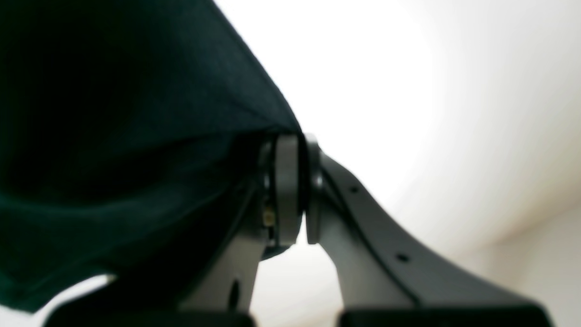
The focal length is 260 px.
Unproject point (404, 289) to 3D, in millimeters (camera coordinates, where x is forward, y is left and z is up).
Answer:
(48, -21, -23)

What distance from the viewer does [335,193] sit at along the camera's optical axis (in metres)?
0.09

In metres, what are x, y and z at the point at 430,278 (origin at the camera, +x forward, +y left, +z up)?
(0.050, -0.027, -0.023)

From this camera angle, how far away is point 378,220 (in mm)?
69

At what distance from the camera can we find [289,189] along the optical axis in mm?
99

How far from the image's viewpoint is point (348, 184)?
3.40 inches

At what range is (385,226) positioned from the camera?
6.7 centimetres

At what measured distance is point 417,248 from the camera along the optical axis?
2.34 inches

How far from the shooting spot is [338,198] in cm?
8.2

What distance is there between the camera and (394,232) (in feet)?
0.21

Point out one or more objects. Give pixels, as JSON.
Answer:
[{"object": "t-shirt", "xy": [109, 136]}]
